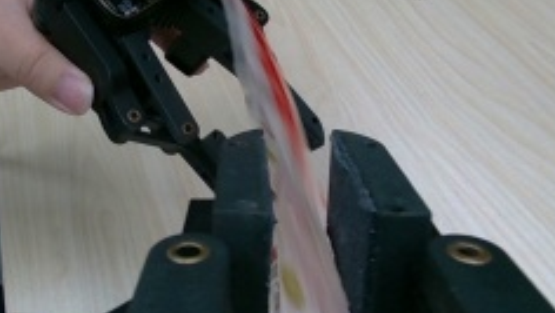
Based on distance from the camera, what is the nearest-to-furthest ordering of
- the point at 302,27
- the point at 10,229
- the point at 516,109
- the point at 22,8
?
the point at 22,8 < the point at 10,229 < the point at 516,109 < the point at 302,27

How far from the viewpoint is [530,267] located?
30.1cm

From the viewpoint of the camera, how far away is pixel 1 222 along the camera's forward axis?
13.55 inches

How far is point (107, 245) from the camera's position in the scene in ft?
1.074

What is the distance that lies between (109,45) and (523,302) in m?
0.175

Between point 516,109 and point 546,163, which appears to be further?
point 516,109

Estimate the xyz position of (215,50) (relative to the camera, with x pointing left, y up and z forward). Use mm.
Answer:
(29, 50, 238)

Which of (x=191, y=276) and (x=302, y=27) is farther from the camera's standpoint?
(x=302, y=27)

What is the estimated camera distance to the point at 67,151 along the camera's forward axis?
376 mm

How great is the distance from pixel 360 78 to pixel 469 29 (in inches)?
4.16

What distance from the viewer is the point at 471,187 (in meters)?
0.335

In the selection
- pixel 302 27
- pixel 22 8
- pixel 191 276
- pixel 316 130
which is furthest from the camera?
pixel 302 27

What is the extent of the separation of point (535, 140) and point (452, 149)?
2.19 inches

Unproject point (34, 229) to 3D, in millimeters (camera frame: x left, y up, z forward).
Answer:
(164, -49, 338)

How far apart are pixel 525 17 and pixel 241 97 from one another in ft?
0.807

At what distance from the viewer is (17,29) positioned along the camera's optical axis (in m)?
0.196

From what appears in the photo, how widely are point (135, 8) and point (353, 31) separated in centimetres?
26.5

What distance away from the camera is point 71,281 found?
12.38 inches

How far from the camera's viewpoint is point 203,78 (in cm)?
41.0

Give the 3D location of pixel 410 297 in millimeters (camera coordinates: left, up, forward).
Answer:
(-20, -22, 81)

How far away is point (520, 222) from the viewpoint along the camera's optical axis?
319mm

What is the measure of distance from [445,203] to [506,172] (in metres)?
0.048

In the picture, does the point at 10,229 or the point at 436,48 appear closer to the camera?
the point at 10,229
